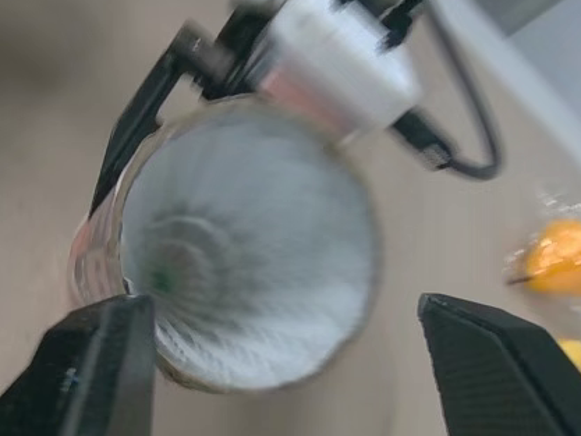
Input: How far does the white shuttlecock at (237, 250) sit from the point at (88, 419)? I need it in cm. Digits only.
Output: 10.8
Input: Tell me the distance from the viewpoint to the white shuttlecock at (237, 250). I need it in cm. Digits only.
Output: 16.5
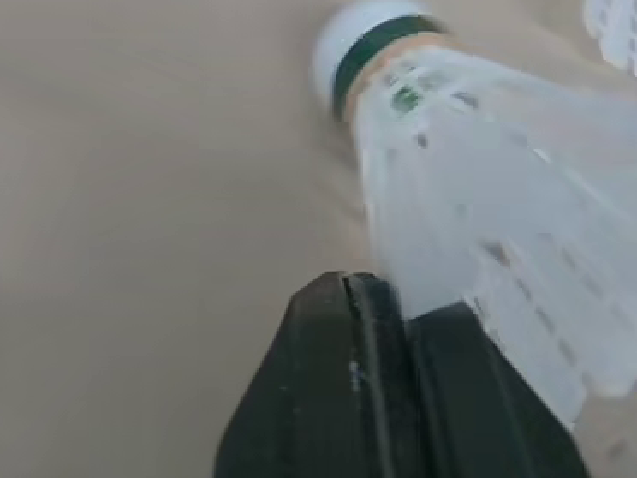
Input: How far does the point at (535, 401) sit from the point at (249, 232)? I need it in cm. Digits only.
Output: 5.8
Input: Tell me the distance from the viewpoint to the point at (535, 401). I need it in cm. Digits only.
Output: 6.5
